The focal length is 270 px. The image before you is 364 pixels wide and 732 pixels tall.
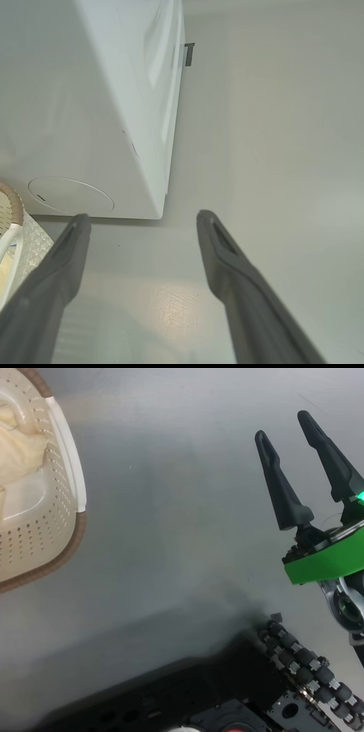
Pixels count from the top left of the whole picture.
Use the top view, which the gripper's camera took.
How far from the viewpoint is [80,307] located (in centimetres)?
33.7

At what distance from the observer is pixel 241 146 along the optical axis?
0.45 meters

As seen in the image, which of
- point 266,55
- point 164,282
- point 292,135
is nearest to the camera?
point 164,282

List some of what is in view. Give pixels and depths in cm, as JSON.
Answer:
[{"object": "big white boxy washing machine", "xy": [101, 99], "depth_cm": 18.4}]

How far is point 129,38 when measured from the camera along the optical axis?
8.36 inches

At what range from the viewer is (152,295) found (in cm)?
33.8

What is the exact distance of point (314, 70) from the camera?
1.730 ft

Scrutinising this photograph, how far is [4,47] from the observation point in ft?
0.49

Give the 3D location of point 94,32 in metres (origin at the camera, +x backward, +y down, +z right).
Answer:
(-0.149, -0.086, -0.050)

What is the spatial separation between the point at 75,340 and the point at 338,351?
29.8cm

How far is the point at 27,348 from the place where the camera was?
0.05 m

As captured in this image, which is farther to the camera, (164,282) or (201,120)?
(201,120)

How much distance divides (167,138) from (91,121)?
7.22 inches

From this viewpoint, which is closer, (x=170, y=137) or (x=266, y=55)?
(x=170, y=137)

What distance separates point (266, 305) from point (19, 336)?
0.06 m

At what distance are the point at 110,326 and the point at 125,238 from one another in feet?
0.38

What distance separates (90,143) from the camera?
0.23 meters

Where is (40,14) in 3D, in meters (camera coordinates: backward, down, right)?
(-0.133, -0.090, -0.075)
